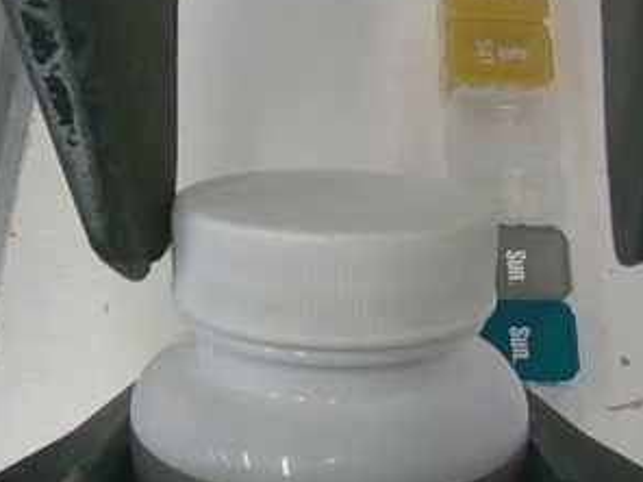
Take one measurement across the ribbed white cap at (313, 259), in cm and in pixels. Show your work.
Actual size ≈ 3.6 cm
Edge pixels: (174, 259), (496, 259)
Size in pixels = 496 - 174 = 322 px
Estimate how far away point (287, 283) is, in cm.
8.6
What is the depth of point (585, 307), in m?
0.316
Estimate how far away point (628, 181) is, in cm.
8.6
